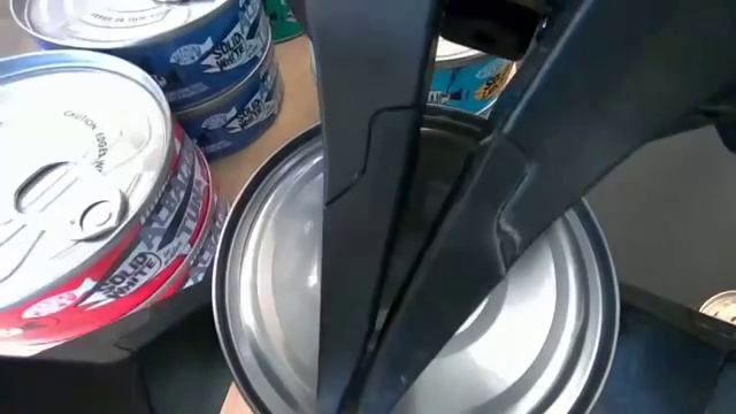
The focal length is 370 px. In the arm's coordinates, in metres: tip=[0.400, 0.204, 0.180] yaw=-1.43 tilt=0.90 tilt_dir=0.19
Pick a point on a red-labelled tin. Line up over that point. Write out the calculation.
Red-labelled tin: pixel (82, 207)
Going straight down, the gripper lands at: (405, 275)
Gap right in the image ~ -0.087 m
Gap up in the image ~ 0.012 m
Image right, in the arm's axes = (cos(yaw), sin(yaw)) = (cos(-1.43), sin(-1.43)) = (0.140, -0.990)
Image up, in the arm's axes = (-sin(yaw), cos(yaw)) = (0.990, 0.140)
Move = gap right * image right + gap up * image up = -0.087 * (0.140, -0.990) + 0.012 * (0.990, 0.140) = (0.000, 0.088) m
New position = tip + move = (0.400, 0.204) + (0.000, 0.088) = (0.400, 0.292) m
Distance to move = sqrt(0.000**2 + 0.088**2) = 0.088 m
Lined up before the move (within 0.02 m)? 0.088 >= 0.02, so no
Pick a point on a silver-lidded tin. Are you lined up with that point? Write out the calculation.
Silver-lidded tin: pixel (288, 286)
Going straight down, the gripper lands at: (405, 275)
Gap right in the image ~ -0.025 m
Gap up in the image ~ -0.015 m
Image right, in the arm's axes = (cos(yaw), sin(yaw)) = (cos(-1.43), sin(-1.43)) = (0.140, -0.990)
Image up, in the arm's axes = (-sin(yaw), cos(yaw)) = (0.990, 0.140)
Move = gap right * image right + gap up * image up = -0.025 * (0.140, -0.990) + (-0.015) * (0.990, 0.140) = (-0.018, 0.023) m
New position = tip + move = (0.400, 0.204) + (-0.018, 0.023) = (0.382, 0.227) m
Distance to move = sqrt((-0.018)**2 + 0.023**2) = 0.029 m
Lined up (within 0.02 m)? 0.029 >= 0.02, so no
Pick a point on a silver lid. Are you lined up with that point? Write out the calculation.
Silver lid: pixel (277, 253)
Going straight down, the gripper lands at: (405, 275)
Gap right in the image ~ -0.028 m
Gap up in the image ~ -0.007 m (measured parallel to the ground, though from here the point appears above the landing spot)
Image right, in the arm's axes = (cos(yaw), sin(yaw)) = (cos(-1.43), sin(-1.43)) = (0.140, -0.990)
Image up, in the arm's axes = (-sin(yaw), cos(yaw)) = (0.990, 0.140)
Move = gap right * image right + gap up * image up = -0.028 * (0.140, -0.990) + (-0.007) * (0.990, 0.140) = (-0.011, 0.027) m
New position = tip + move = (0.400, 0.204) + (-0.011, 0.027) = (0.389, 0.231) m
Distance to move = sqrt((-0.011)**2 + 0.027**2) = 0.029 m
Lined up (within 0.02 m)? 0.029 >= 0.02, so no
